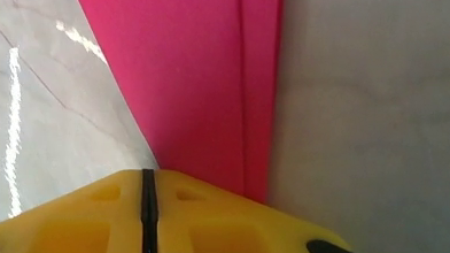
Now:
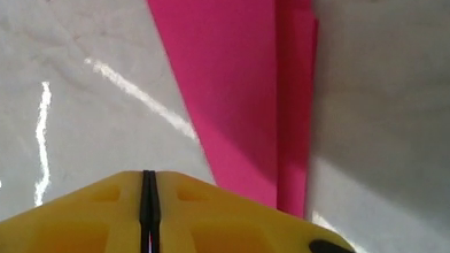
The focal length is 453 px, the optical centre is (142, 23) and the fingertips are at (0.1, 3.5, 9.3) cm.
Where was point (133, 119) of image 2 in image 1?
[58, 109]
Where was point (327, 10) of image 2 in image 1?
out of view
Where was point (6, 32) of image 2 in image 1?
out of view
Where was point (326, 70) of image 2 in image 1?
[297, 56]
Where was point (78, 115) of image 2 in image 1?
out of view
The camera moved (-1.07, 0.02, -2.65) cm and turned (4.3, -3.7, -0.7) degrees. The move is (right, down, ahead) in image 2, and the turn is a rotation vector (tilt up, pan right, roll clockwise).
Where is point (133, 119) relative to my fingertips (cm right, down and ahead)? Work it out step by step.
In image 1: (58, 109)
Lens distortion: small
Without the rotation = (58, 109) rotated by (-4.3, 3.7, 0.7) degrees = (86, 143)
Shift in x = 86 - 133 = -47 px
Pixels from centre = 86 - 142 = -56 px
Depth = (focal length · move right - pixels from centre · move ahead) / shift = (453 · (-1.07) - (-56) · (-2.65)) / (-47) = (-484.71 - 148.4) / (-47) = -633.11 / (-47) = 13.5 cm
Right of the camera = (x - centre x) · depth / focal length = (133 - 142) · 13.5 / 453 = -0.3 cm
Down from the camera = (y - centre y) · depth / focal length = (119 - 23) · 13.5 / 453 = 2.9 cm
Offset = (right, down, depth) - fingertips = (-0.3, 2.9, 13.5) - (0.1, 3.5, 9.3) = (-0.4, -0.6, 4.2) cm
If I closed now, would that point be between the fingertips? no
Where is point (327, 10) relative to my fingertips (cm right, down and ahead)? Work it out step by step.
In image 1: out of view, so can't triangulate
Depth by eye ≈ 8.5 cm
Right of the camera = (x - centre x) · depth / focal length = (327 - 142) · 8.5 / 453 = 3.5 cm
Down from the camera = (y - centre y) · depth / focal length = (10 - 23) · 8.5 / 453 = -0.2 cm
Offset = (right, down, depth) - fingertips = (3.5, -0.2, 8.5) - (0.1, 3.5, 9.3) = (3.4, -3.7, -0.8) cm
If I closed now, would that point be between the fingertips? no
